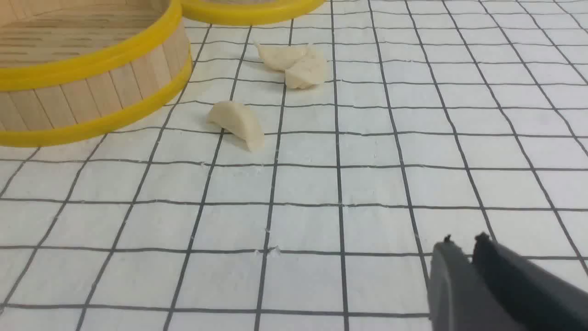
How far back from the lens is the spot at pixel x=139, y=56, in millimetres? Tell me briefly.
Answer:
Relative to the camera, the spot at pixel x=139, y=56 sits at a depth of 340 mm.
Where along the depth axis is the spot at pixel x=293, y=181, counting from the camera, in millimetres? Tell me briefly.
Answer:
Relative to the camera, the spot at pixel x=293, y=181 sits at a depth of 308 mm.
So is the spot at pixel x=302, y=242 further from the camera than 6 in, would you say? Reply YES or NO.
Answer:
YES.
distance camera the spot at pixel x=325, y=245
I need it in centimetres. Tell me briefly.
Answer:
From where the picture was taken, the spot at pixel x=325, y=245 is about 26.6 cm away.
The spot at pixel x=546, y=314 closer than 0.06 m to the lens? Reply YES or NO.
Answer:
NO.
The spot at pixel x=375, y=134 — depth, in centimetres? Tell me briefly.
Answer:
From the lens, the spot at pixel x=375, y=134 is about 34.8 cm away.
